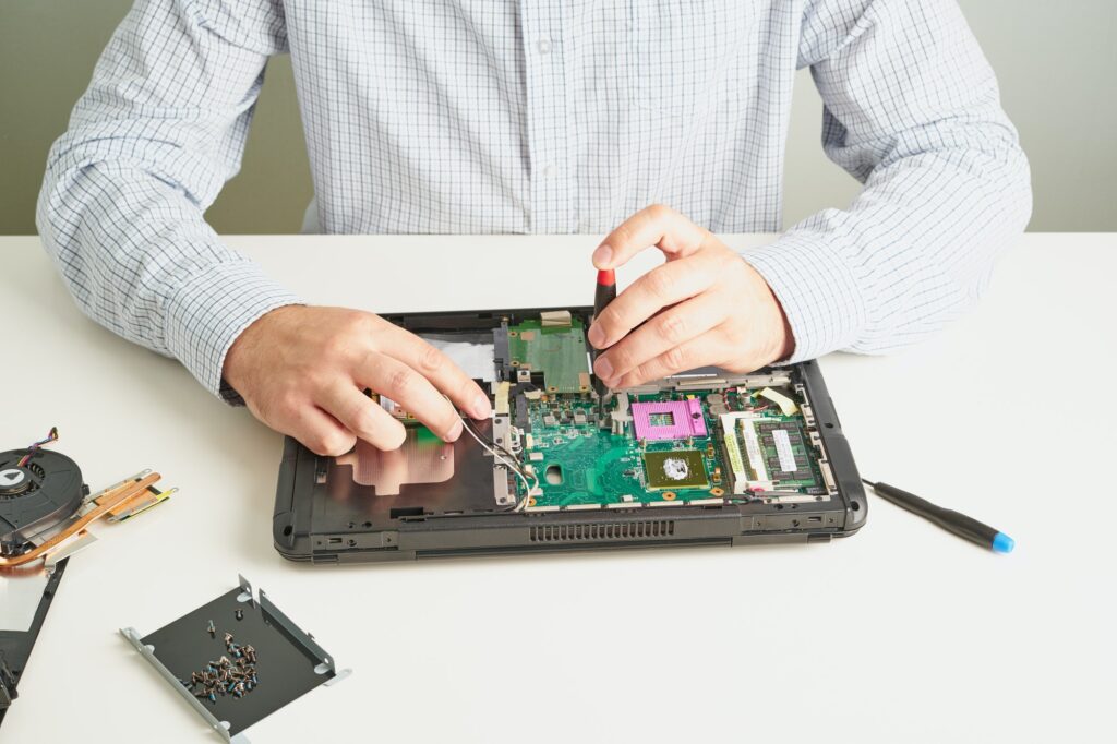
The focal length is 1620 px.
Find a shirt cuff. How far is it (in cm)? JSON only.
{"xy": [218, 318], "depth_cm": 110.9}
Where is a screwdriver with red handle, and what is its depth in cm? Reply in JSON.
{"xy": [600, 306], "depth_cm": 107.6}
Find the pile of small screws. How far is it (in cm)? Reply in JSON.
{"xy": [226, 671], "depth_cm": 91.7}
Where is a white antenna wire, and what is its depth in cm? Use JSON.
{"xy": [503, 460], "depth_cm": 101.1}
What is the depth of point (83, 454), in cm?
106.2
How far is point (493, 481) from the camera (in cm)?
99.6
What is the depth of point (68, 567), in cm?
98.1
